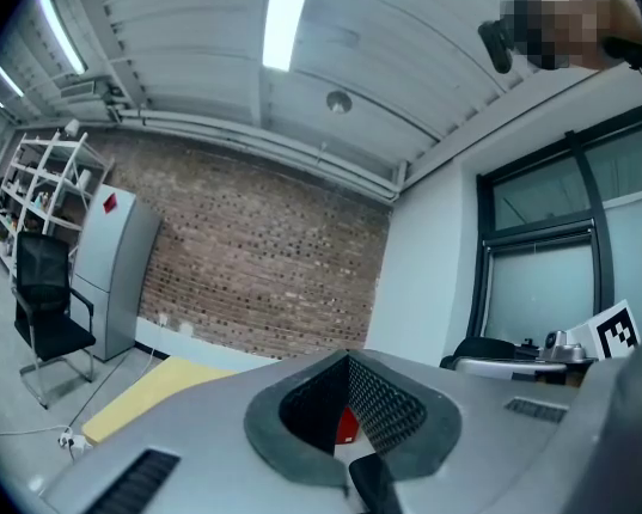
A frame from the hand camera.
How much more remote from the camera is the spot at pixel (x=398, y=202) than the spot at pixel (x=456, y=340)?
Answer: 1.21 m.
Estimate how far from the lens the spot at pixel (x=332, y=234) is.
Answer: 2.08 m.
Looking at this photo, what's the depth of the spot at pixel (x=399, y=259)?
Answer: 1.84 m.
For this image, is the spot at pixel (x=185, y=299) less than 0.8 m away from the camera?
Answer: No.
Can you measure the spot at pixel (x=398, y=202) to the spot at pixel (x=456, y=340)?
Answer: 1.80 m.
Give an estimate of the distance between the spot at pixel (x=185, y=299) and the spot at pixel (x=399, y=259).
Answer: 2.31 m.
